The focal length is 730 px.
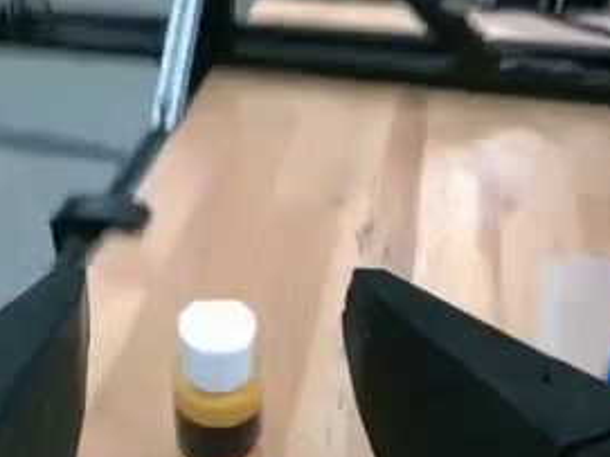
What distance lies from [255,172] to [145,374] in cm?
19.9

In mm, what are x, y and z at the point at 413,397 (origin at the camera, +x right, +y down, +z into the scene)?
(12, 19, 90)

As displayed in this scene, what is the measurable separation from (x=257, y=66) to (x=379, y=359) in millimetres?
582

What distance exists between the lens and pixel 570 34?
2.212 ft

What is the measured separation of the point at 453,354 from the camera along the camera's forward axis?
82 millimetres

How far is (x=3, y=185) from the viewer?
6.758 ft

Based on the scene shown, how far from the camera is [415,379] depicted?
89 millimetres

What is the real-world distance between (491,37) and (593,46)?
0.251 feet

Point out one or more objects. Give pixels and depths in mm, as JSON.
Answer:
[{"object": "bottle", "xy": [217, 410], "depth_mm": 270}]

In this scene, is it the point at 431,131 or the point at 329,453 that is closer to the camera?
the point at 329,453

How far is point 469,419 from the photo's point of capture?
0.079 metres

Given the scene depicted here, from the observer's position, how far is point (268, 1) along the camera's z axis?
786 mm

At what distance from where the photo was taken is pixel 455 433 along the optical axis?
0.082 metres

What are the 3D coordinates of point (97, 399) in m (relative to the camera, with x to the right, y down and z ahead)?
(-0.104, 0.086, 0.360)

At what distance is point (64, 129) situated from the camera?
2.337 meters

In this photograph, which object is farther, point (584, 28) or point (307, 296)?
point (584, 28)

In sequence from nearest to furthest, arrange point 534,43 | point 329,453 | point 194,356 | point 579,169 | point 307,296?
1. point 194,356
2. point 329,453
3. point 307,296
4. point 579,169
5. point 534,43

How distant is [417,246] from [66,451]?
39.5 cm
